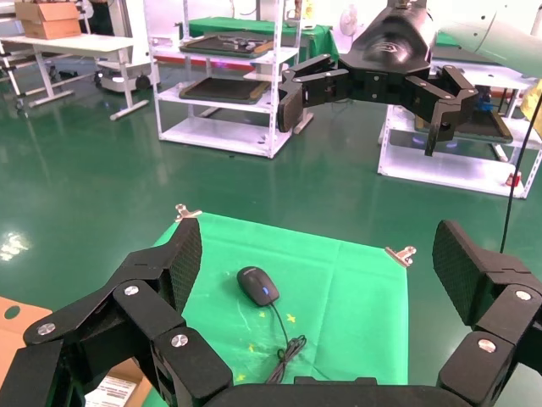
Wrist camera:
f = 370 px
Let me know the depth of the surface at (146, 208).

The surface at (146, 208) lies at roughly 221.5 centimetres from the camera.

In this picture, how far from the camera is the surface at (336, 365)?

The camera sees the surface at (336, 365) at a depth of 74.2 centimetres.

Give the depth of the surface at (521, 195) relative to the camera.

Along the camera's viewing axis, the surface at (521, 195) is 226.1 centimetres out.

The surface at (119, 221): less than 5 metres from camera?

Yes

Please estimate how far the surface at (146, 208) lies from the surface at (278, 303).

From the surface at (146, 208) to the surface at (278, 303) it is 153.6 centimetres.

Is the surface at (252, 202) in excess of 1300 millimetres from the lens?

Yes

